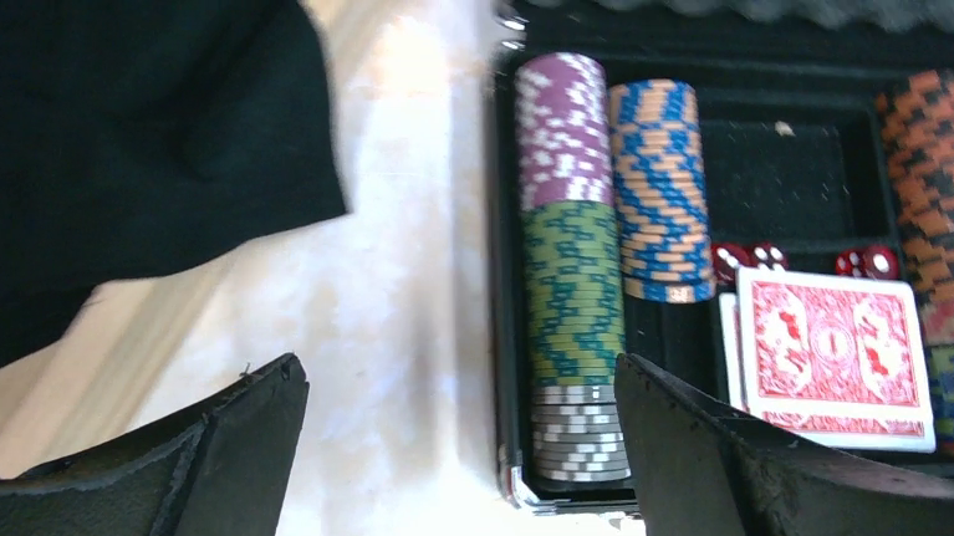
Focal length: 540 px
the case at (800,195) distance along gripper axis: 13.5 cm.
the case at (800,195) left/right from fingers: 17.5 cm right.
